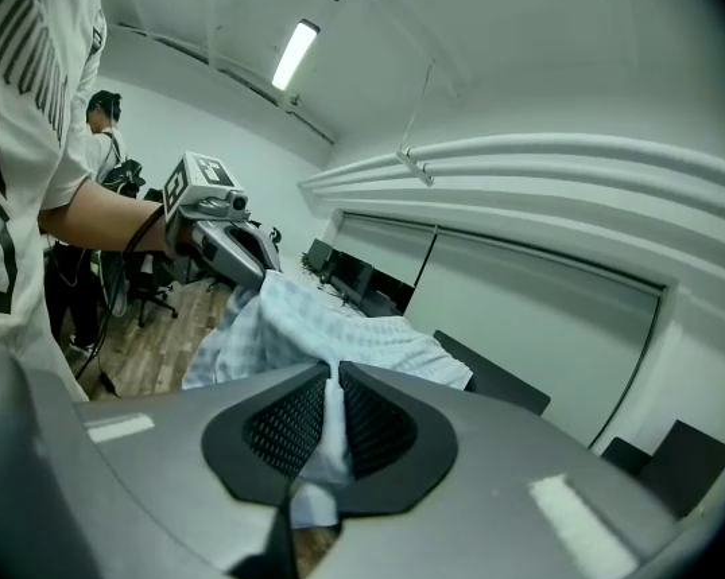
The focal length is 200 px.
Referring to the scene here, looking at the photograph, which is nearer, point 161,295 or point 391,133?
point 161,295

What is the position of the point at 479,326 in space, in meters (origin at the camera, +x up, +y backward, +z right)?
(-0.285, -1.424, 0.861)

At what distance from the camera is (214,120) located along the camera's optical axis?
2134 mm

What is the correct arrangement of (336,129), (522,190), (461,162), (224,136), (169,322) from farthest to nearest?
(336,129)
(224,136)
(169,322)
(461,162)
(522,190)

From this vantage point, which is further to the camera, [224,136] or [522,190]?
[224,136]

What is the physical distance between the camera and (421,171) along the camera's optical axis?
1.321m

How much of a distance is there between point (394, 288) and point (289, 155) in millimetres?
3142

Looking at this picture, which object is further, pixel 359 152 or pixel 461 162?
pixel 359 152

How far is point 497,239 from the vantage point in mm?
1379

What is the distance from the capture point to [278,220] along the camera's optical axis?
3.411 m

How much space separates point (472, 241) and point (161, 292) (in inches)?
123.78

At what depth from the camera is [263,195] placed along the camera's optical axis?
3.100 meters

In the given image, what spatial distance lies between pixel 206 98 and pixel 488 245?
4504 mm

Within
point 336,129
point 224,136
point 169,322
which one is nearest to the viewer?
point 169,322

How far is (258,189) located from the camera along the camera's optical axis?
3.001 metres

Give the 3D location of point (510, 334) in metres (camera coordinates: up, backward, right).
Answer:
(-0.324, -1.251, 1.007)

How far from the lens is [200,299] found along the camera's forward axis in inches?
84.21

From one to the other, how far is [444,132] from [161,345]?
10.359 feet

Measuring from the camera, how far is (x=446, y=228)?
68.93 inches

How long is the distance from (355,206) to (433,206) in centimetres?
128.4

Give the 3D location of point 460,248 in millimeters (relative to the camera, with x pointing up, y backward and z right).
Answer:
(333, -1637, 835)

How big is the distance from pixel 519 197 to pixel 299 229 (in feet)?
11.567

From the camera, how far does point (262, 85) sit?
2.249 metres
